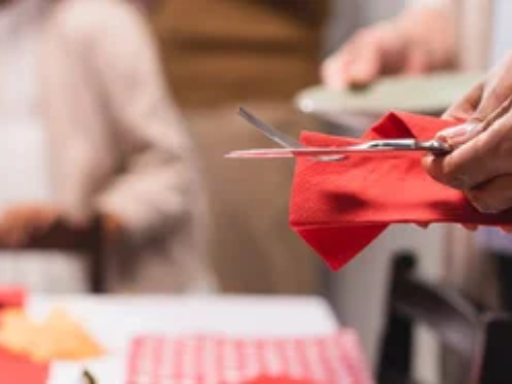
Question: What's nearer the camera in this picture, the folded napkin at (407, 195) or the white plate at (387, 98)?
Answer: folded napkin

